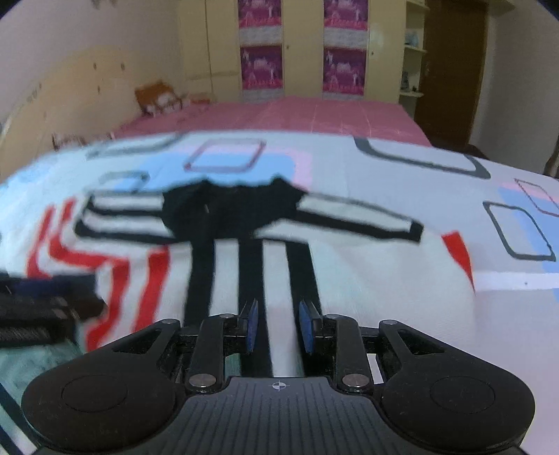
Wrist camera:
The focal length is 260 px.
i need the depth for point (350, 188)
Answer: 0.288 meters
i need the depth for point (281, 414)
Answer: 0.046 meters
i need the depth for point (424, 305)
Answer: 0.159 meters
i need the depth for point (326, 55)
Answer: 1.871 meters
i need the depth for point (254, 251)
Answer: 0.202 meters
i need the depth for point (438, 136)
Answer: 2.532 meters
If I drew a straight line from point (326, 55) to point (424, 305), how long would it be?
Answer: 2.439 meters
